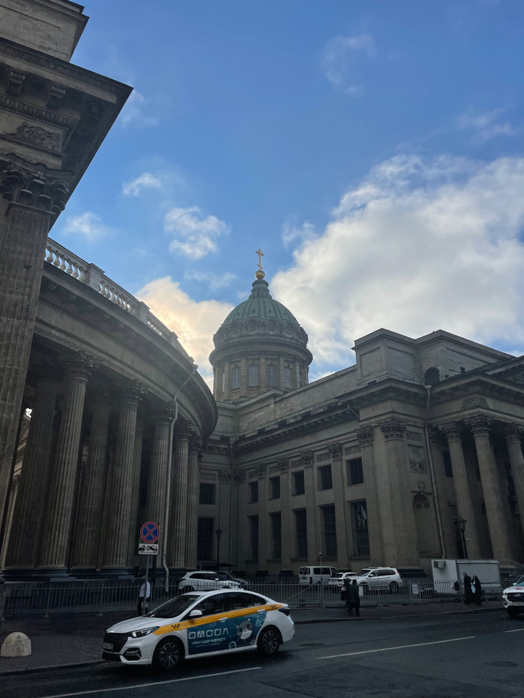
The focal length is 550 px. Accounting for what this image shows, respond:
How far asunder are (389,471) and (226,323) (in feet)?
127

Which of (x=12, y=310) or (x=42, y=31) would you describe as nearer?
(x=12, y=310)

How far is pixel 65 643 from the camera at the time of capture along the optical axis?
12.3 meters

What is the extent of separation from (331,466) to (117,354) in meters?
22.7

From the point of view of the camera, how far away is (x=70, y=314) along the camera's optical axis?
20.5 metres

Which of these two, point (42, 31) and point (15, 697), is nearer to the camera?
point (15, 697)

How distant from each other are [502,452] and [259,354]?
30878 millimetres

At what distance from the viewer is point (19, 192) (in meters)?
13.4

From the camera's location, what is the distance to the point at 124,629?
9969 mm

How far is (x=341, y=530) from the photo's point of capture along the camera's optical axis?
37.8 m

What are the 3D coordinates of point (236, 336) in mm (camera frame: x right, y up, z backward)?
(-3140, 1514, -66688)

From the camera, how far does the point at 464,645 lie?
12.2 meters

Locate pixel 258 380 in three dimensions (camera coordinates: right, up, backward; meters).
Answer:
(-0.44, -3.63, -63.56)

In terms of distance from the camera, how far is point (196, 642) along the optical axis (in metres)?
10.4

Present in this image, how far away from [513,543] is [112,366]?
30.0 m

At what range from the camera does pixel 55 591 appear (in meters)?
17.8

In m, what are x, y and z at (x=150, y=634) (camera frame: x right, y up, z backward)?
(-1.99, -5.10, -9.80)

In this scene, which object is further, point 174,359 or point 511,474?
point 511,474

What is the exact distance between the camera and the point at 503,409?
36.8m

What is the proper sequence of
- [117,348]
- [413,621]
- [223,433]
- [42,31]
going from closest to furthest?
[42,31], [413,621], [117,348], [223,433]

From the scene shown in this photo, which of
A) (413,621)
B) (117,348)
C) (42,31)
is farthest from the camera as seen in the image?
(117,348)

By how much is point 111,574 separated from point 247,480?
28121mm

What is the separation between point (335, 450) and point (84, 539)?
22.5 m
